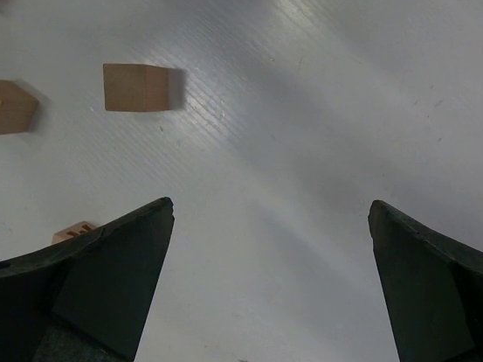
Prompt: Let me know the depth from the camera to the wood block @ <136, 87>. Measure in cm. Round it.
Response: 22 cm

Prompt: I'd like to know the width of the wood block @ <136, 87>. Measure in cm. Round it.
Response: 4 cm

